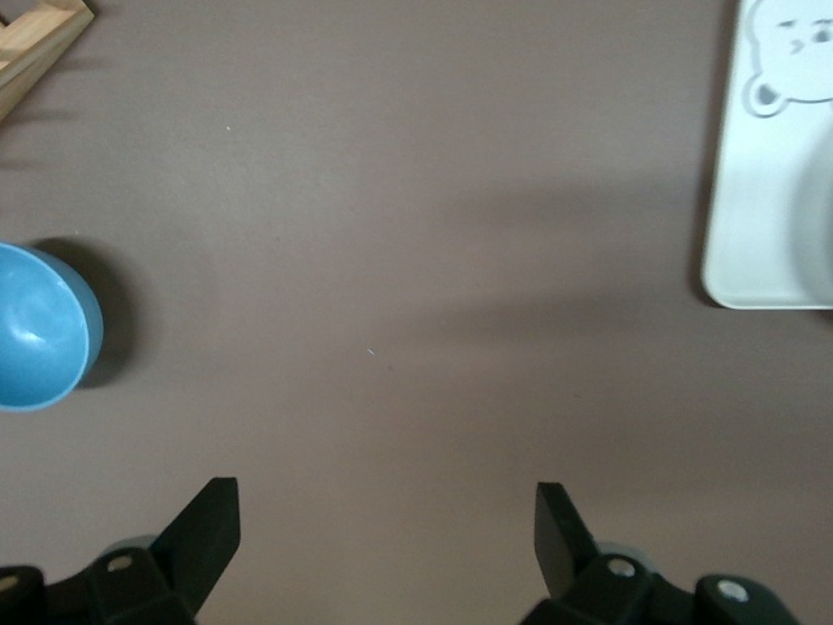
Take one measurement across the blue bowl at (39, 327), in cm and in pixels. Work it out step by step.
Physical size: about 12.1 cm
Edges: (51, 255), (51, 404)
Size in pixels = 404 - 255 = 149 px
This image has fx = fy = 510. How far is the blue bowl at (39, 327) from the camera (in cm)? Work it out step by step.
Distance from the camera = focal length * physical size / size in pixels = 510 * 12.1 / 149 = 41.4 cm
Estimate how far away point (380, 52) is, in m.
0.389
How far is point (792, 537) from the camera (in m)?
0.493
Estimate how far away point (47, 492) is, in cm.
47.9
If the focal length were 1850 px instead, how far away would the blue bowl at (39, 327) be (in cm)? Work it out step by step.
Distance from the camera = focal length * physical size / size in pixels = 1850 * 12.1 / 149 = 150.2 cm
